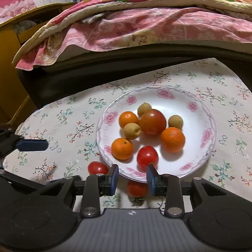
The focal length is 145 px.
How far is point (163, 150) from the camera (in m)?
0.215
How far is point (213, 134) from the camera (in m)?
0.184
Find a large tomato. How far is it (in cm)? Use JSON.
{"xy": [153, 121], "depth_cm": 20.7}
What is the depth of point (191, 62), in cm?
30.1
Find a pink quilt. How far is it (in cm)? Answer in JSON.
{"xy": [130, 29], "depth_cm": 26.8}
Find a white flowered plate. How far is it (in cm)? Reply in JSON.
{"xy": [207, 149], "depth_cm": 17.6}
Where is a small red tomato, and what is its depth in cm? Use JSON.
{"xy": [147, 157], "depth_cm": 18.3}
